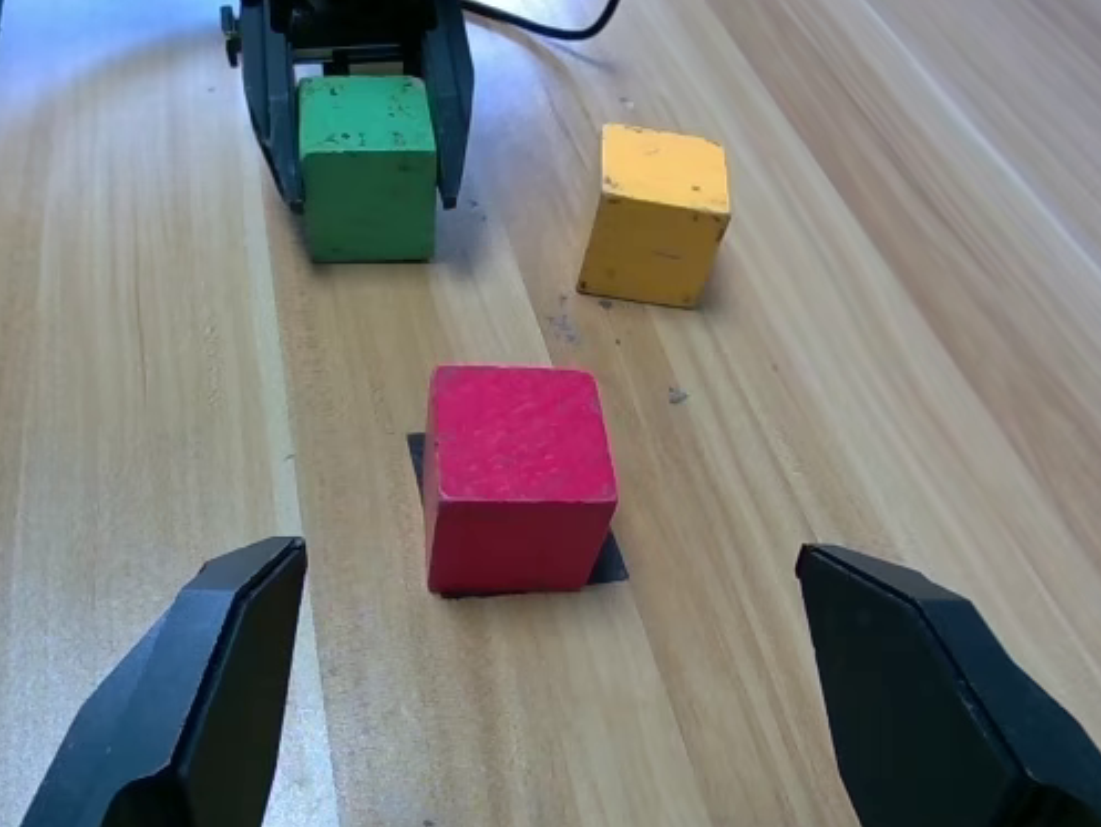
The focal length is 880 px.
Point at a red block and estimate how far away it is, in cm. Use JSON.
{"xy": [515, 473], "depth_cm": 19.3}
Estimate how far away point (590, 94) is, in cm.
36.0
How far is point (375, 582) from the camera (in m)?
0.22
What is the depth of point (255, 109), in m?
0.26
